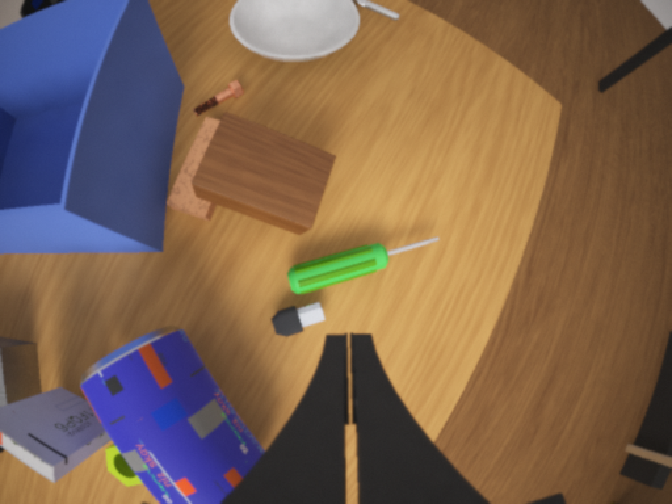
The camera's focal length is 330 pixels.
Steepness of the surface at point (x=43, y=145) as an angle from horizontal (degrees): 0°
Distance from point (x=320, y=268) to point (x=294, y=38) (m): 0.198 metres
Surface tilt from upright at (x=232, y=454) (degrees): 34°
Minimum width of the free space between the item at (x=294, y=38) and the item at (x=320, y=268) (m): 0.142 metres
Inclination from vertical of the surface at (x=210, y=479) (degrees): 64°
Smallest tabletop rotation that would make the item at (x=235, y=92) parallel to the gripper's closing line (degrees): 34°
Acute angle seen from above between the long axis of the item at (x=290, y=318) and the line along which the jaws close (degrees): 17°
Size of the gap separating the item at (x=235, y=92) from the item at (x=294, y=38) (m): 0.025 metres
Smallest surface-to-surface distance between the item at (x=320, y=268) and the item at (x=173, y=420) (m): 0.070 metres
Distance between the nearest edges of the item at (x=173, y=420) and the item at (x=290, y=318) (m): 0.048 metres
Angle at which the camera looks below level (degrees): 79°
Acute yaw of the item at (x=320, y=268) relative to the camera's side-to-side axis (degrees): 17°
